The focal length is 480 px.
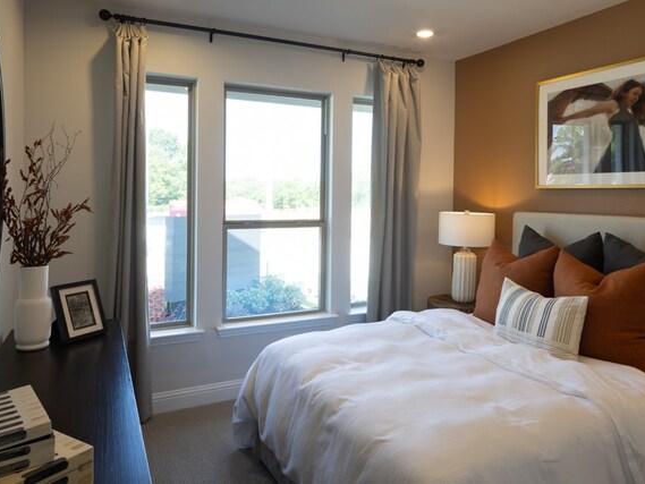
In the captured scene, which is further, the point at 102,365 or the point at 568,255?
the point at 568,255

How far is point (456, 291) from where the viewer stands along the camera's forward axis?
12.3ft

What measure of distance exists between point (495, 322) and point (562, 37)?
207 centimetres

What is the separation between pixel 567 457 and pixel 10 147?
268 cm

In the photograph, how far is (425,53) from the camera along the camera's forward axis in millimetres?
3988

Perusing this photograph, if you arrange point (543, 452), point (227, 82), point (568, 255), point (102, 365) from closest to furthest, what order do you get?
point (543, 452) → point (102, 365) → point (568, 255) → point (227, 82)

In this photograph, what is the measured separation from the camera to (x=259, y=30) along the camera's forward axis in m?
3.44

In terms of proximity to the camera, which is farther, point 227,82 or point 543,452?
point 227,82

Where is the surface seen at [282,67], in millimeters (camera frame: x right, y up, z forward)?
(-289, 1280, 3545)

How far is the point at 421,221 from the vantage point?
163 inches

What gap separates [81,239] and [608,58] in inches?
138

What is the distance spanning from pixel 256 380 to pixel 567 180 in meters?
2.42

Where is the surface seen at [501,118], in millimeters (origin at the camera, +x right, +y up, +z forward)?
(1416, 976, 3762)

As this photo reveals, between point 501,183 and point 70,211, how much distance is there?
3011mm

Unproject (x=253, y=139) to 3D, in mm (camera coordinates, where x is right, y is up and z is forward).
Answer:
(-519, 768, 3649)

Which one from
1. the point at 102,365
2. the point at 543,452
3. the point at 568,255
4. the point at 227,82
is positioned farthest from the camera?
the point at 227,82

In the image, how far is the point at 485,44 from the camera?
374 cm

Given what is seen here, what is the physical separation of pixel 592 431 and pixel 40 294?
7.20ft

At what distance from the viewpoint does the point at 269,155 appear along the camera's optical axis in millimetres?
3710

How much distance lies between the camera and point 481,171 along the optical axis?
395 centimetres

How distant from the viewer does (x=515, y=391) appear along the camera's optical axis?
73.8 inches

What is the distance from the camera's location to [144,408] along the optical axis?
3.14m

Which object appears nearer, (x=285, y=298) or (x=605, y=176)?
(x=605, y=176)
